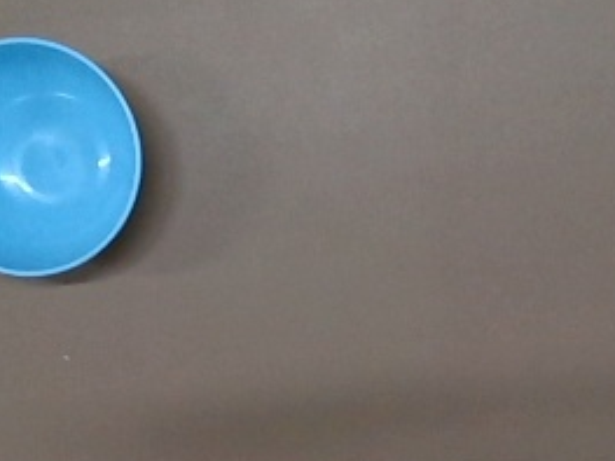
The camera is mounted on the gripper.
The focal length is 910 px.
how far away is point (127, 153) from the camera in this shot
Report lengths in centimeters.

roughly 54.6 cm

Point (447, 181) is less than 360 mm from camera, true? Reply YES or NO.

NO

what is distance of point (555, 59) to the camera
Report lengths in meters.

roughly 0.557 m

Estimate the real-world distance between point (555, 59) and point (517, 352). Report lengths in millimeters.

roughly 179 mm

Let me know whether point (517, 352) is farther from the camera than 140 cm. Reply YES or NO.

NO

